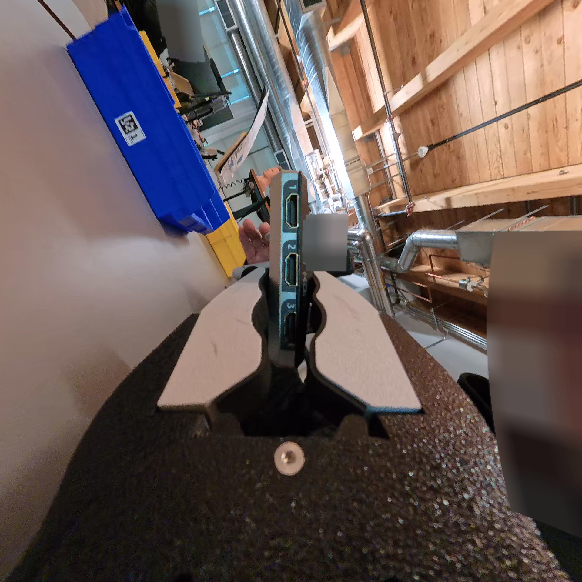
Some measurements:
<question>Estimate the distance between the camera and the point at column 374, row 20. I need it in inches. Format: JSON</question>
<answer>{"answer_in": 121.0}</answer>
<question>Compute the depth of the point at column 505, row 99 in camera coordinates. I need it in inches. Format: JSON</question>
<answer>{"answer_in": 85.8}</answer>
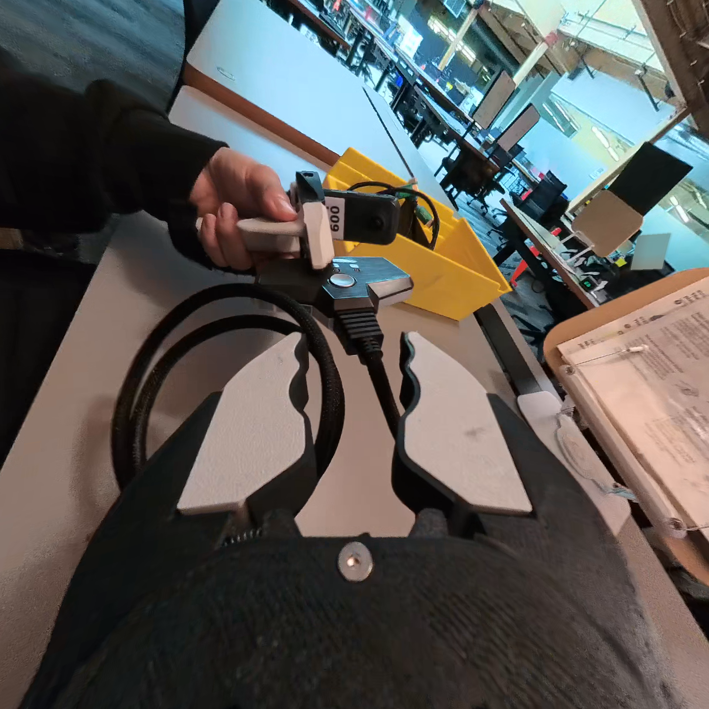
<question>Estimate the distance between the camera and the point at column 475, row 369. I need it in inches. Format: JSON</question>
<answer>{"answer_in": 19.5}</answer>
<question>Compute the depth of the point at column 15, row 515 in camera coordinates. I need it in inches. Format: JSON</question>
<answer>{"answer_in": 6.0}</answer>
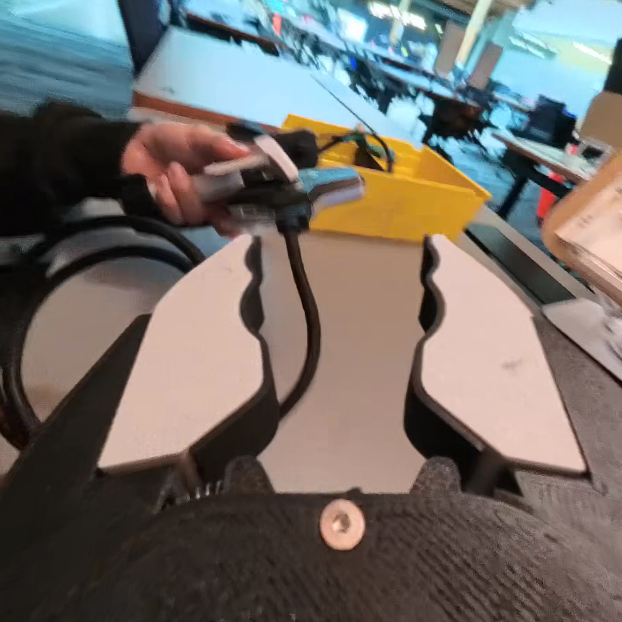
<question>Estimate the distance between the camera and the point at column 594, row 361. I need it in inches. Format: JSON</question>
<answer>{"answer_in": 17.8}</answer>
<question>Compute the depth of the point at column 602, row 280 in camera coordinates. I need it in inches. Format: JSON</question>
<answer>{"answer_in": 15.8}</answer>
